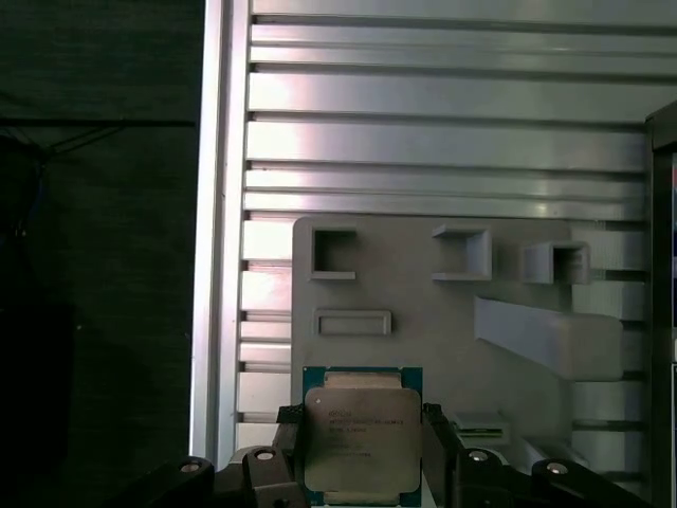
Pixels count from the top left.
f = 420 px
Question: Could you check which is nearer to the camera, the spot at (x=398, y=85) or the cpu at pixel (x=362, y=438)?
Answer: The cpu at pixel (x=362, y=438) is closest.

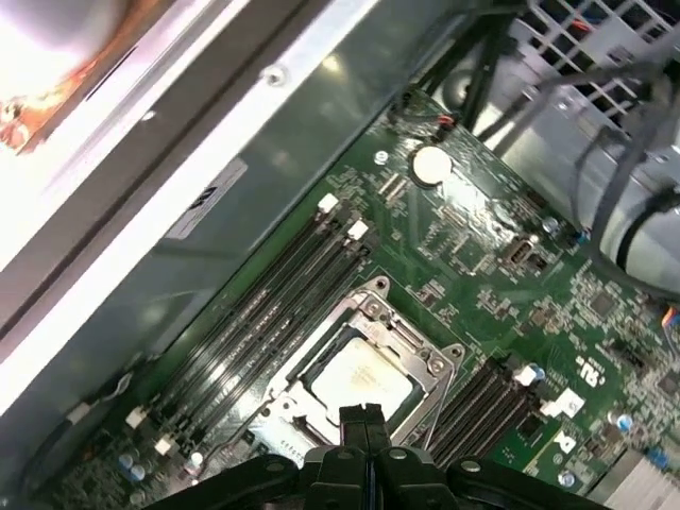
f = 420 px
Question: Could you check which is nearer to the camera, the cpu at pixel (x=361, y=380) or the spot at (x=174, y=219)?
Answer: The spot at (x=174, y=219) is closest.

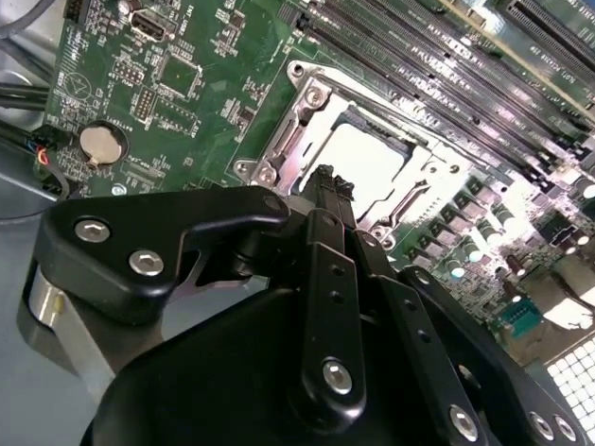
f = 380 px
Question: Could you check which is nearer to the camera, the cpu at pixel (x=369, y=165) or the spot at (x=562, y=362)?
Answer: The cpu at pixel (x=369, y=165) is closest.

